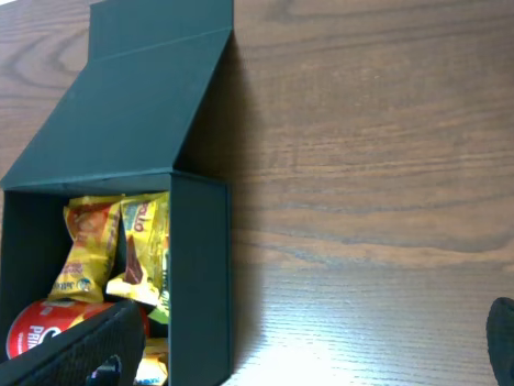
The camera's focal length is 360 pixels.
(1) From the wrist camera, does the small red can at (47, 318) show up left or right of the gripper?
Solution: left
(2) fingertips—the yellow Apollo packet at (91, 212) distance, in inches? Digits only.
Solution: 13.7
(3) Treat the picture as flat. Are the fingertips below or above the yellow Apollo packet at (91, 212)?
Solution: below
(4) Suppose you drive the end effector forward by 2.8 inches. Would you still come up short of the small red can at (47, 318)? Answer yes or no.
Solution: yes
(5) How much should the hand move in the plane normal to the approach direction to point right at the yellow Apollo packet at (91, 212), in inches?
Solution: 8.8 left and 3.7 down
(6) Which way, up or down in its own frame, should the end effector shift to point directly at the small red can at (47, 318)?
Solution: down
